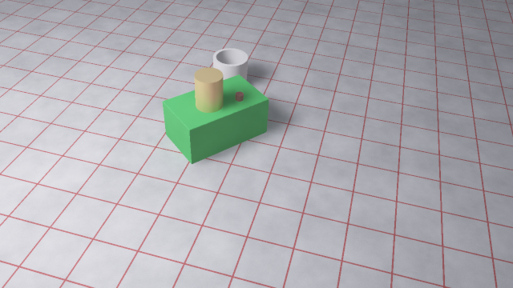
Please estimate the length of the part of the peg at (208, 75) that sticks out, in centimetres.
4.3
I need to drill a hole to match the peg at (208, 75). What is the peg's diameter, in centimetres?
3.4
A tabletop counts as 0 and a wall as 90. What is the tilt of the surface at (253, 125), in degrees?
90
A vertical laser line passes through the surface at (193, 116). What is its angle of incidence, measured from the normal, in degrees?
0
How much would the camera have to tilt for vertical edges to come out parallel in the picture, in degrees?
41
